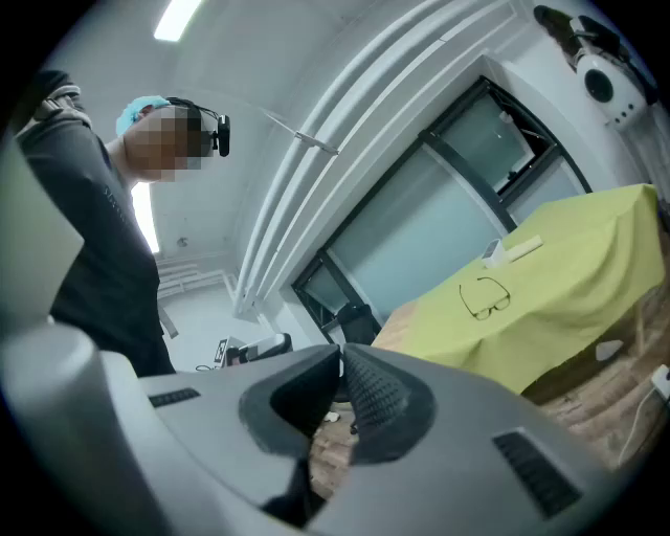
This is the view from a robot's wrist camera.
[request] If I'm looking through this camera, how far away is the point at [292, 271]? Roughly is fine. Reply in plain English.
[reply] Looks like 2.1 m.
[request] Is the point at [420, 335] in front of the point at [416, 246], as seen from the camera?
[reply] Yep
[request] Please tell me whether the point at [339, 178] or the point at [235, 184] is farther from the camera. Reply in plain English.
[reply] That would be the point at [235, 184].
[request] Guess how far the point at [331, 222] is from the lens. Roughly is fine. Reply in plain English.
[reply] Maybe 1.6 m.
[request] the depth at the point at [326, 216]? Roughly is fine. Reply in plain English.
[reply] 1.5 m from the camera.
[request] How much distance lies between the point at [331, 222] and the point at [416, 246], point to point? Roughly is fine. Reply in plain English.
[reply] Estimated: 0.9 m.
